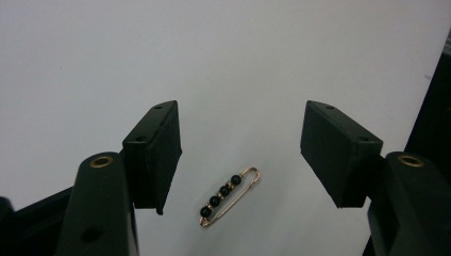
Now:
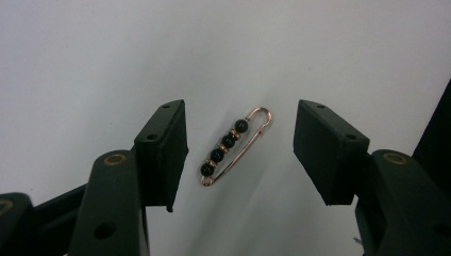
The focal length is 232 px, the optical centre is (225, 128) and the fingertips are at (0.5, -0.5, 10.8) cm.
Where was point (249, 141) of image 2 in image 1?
[241, 192]
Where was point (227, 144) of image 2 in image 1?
[223, 193]
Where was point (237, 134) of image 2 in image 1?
[232, 185]
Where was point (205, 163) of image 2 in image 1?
[204, 207]
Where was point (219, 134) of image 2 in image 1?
[218, 185]
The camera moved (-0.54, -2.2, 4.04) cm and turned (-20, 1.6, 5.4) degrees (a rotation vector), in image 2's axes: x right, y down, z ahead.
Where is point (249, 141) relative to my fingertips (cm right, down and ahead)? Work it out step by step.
Match in image 1: (241, 192)
Lens distortion: small
Corrected for the turn = (241, 192) rotated by (20, -1.6, -5.4) degrees = (236, 108)
Shift in y = 108 - 141 = -33 px
Pixels from centre = 108 - 128 = -20 px
Depth = (focal length * move down - pixels from centre * move ahead) / shift = (232 * (-2.2) - (-20) * 4.04) / (-33) = (-510.4 - (-80.8)) / (-33) = -429.6 / (-33) = 13.0 cm
Right of the camera = (x - centre x) * depth / focal length = (249 - 225) * 13.0 / 232 = 1.3 cm
Down from the camera = (y - centre y) * depth / focal length = (141 - 128) * 13.0 / 232 = 0.7 cm
From the fingertips = (right, down, depth) - fingertips = (1.3, 0.7, 13.0) - (0.5, -0.5, 10.8) = (0.8, 1.2, 2.2) cm
If I closed now, would that point be between the fingertips? no
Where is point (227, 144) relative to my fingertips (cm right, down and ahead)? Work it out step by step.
Match in image 1: (223, 193)
Lens distortion: small
Corrected for the turn = (223, 193) rotated by (20, -1.6, -5.4) degrees = (219, 111)
Shift in y = 111 - 144 = -33 px
Pixels from centre = 111 - 128 = -17 px
Depth = (focal length * move down - pixels from centre * move ahead) / shift = (232 * (-2.2) - (-17) * 4.04) / (-33) = (-510.4 - (-68.68)) / (-33) = -441.72 / (-33) = 13.4 cm
Right of the camera = (x - centre x) * depth / focal length = (227 - 225) * 13.4 / 232 = 0.1 cm
Down from the camera = (y - centre y) * depth / focal length = (144 - 128) * 13.4 / 232 = 0.9 cm
From the fingertips = (right, down, depth) - fingertips = (0.1, 0.9, 13.4) - (0.5, -0.5, 10.8) = (-0.4, 1.4, 2.6) cm
If I closed now, would that point be between the fingertips? no
